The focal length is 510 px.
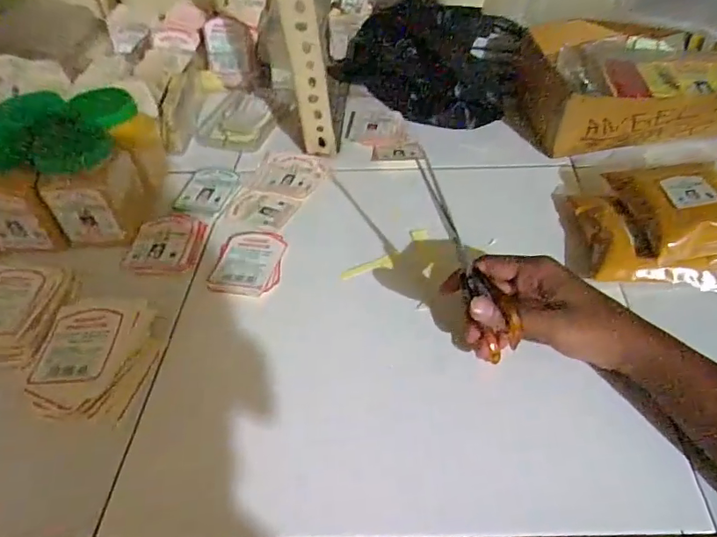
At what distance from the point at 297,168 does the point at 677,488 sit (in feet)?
1.579

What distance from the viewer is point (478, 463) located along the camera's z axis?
44.1cm

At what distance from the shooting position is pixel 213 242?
0.534 m

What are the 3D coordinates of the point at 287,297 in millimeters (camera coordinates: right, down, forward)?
(-64, 26, 486)

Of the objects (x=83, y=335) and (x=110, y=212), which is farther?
(x=110, y=212)

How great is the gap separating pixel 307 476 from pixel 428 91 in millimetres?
478

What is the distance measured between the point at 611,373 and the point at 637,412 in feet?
0.110

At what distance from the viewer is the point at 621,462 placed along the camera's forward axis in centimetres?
37.4

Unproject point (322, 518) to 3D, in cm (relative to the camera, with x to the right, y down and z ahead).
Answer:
(-2.9, 21.4, 44.9)

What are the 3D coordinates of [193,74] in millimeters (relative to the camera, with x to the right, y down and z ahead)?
(-219, -262, 714)

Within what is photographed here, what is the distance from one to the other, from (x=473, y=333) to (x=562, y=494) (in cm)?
15.3

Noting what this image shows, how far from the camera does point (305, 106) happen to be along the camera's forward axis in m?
0.571

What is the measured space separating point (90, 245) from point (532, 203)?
45.2cm

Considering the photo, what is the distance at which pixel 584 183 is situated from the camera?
55.9 centimetres

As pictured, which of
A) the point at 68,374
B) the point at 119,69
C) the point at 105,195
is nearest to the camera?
the point at 68,374

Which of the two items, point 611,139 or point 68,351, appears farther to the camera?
point 611,139

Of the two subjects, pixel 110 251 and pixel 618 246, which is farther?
pixel 110 251

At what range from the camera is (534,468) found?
419mm

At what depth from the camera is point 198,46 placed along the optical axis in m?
0.730

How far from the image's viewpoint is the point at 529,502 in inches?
16.36

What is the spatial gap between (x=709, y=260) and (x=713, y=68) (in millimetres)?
347

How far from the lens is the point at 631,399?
37.1 centimetres

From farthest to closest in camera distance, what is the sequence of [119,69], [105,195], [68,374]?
[119,69] > [105,195] > [68,374]
